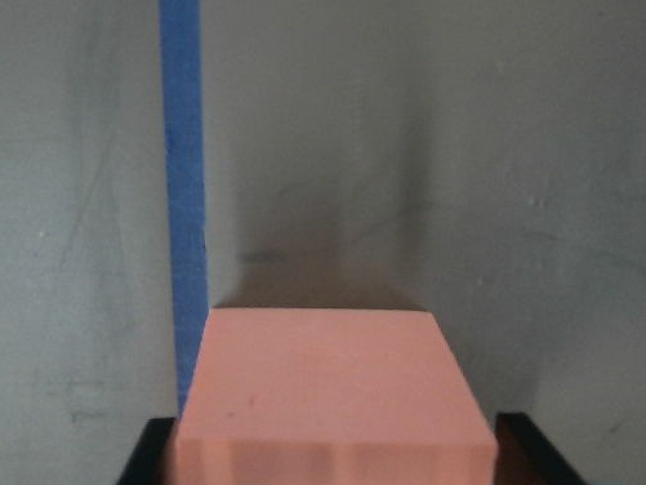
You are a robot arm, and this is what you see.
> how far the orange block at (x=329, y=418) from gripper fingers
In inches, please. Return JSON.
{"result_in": 2}
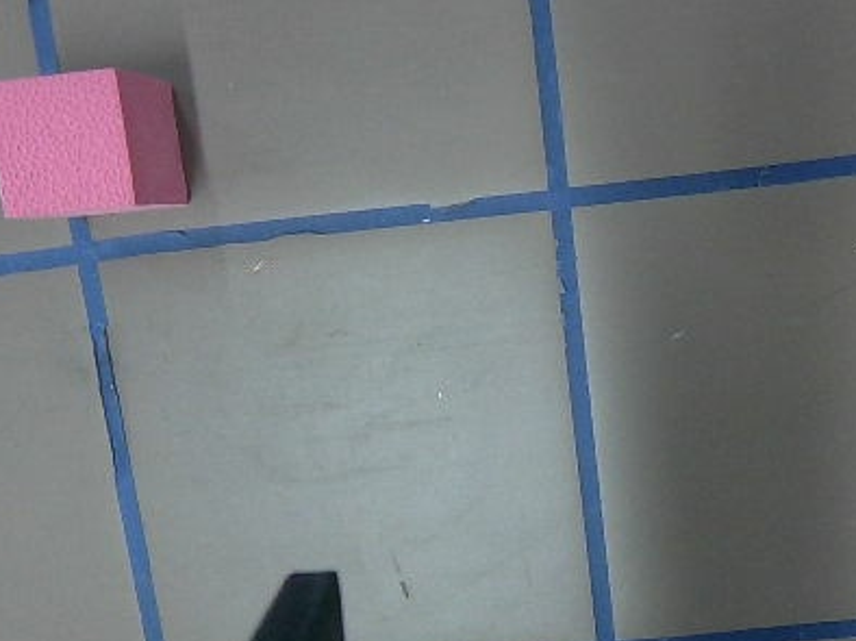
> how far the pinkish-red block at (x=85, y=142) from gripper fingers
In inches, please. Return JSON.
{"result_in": 15}
